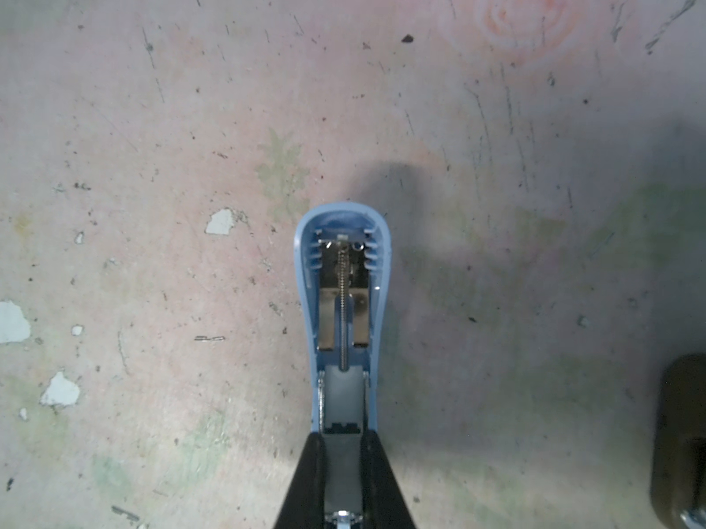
<question>How much distance separates the camera from the point at (518, 470)?</question>
<answer>11.6 cm</answer>
<question>The point at (43, 217) from the point at (197, 223), distance?</question>
<answer>6.6 cm</answer>
<question>How far away from the viewer does the point at (197, 223) sit?</question>
<answer>11.9 cm</answer>
<question>the depth at the point at (606, 148)?</question>
<answer>12.1 cm</answer>
<question>How much distance separates the camera from the point at (331, 45)?</question>
<answer>12.2 cm</answer>
